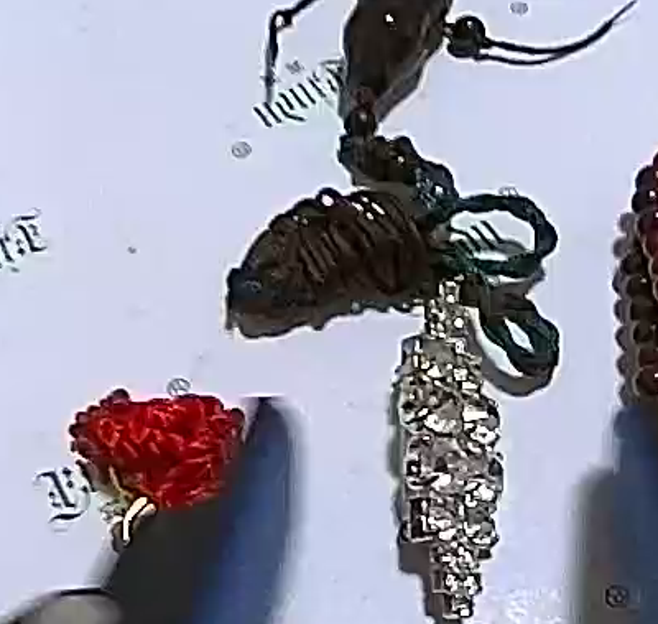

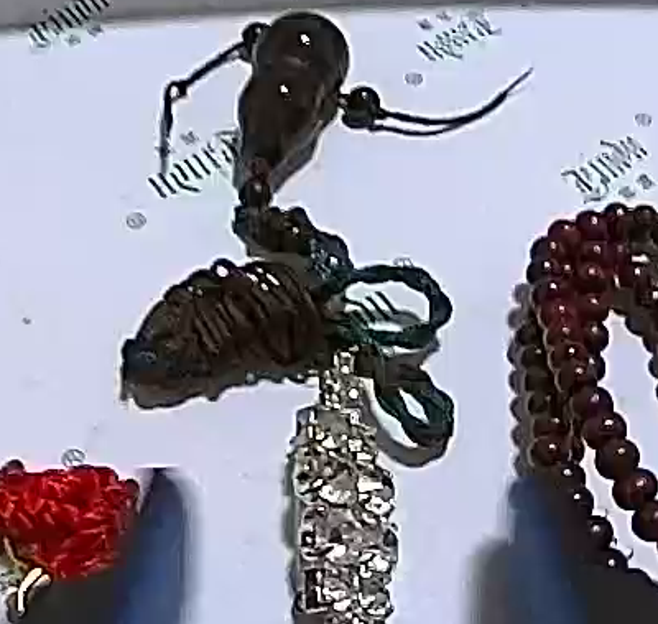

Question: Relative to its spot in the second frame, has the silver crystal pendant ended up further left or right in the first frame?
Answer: right

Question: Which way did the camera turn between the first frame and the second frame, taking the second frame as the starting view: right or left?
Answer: left

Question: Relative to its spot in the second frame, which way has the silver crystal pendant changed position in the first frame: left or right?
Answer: right

